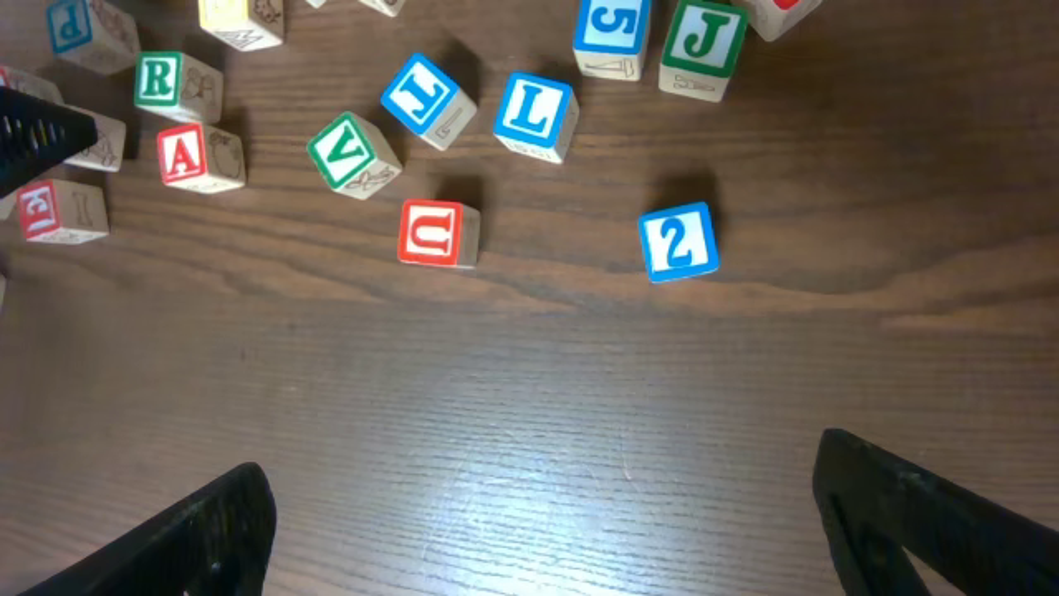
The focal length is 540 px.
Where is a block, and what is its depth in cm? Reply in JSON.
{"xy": [427, 101], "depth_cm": 25.3}
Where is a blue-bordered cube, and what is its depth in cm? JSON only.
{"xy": [679, 240], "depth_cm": 22.9}
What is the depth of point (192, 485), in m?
0.32
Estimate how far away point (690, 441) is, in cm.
25.8
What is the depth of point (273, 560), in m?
0.31
